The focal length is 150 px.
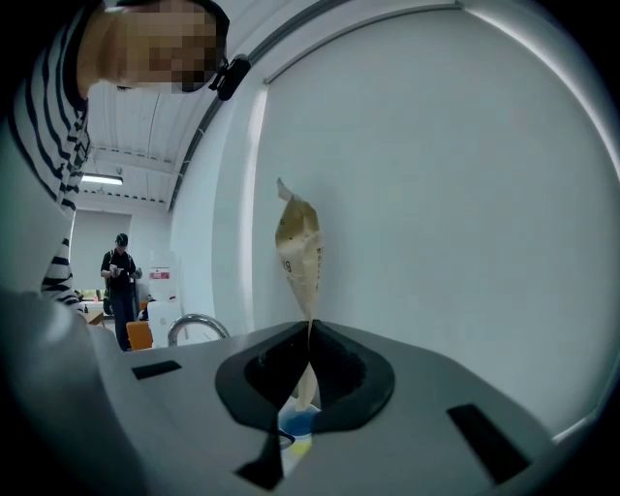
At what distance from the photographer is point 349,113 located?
14.45 inches

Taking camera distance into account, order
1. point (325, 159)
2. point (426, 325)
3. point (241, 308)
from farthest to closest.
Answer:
point (241, 308) → point (325, 159) → point (426, 325)

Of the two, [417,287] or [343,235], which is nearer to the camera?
[417,287]

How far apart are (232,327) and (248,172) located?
2.271 feet

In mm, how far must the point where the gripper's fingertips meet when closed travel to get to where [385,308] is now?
263

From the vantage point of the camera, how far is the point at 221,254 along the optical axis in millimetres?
508

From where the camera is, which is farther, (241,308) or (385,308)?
(241,308)

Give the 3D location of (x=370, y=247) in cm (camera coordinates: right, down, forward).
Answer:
(13.6, 0.2, 32.0)

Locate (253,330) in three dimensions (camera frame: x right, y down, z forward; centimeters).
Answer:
(-24.2, 35.4, 54.4)

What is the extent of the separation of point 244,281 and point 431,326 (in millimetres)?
624

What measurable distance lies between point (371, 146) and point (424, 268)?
0.33 m

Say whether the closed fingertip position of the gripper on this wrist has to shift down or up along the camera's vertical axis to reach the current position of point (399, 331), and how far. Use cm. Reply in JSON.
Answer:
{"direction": "down", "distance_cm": 13.2}

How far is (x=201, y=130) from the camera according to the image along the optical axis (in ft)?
3.83

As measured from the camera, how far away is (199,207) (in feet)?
2.17

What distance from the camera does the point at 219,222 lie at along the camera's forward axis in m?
0.51

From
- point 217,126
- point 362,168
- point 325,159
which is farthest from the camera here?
point 217,126

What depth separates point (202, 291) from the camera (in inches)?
21.00

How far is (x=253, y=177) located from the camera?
0.64m

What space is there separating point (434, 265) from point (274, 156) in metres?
0.67

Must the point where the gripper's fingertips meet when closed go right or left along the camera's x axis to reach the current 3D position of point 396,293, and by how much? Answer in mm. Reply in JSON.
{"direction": "right", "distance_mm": 189}

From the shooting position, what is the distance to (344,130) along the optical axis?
0.38 meters

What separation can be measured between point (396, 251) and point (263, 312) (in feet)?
1.65

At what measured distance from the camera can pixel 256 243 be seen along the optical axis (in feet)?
1.88

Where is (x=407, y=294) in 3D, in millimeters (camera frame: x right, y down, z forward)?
(201, 99, 266)

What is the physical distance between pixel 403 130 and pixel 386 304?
430mm

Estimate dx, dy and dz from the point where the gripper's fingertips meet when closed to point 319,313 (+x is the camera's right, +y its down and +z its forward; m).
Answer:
(0.030, 0.131, 0.277)

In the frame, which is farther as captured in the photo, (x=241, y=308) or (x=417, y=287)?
(x=241, y=308)
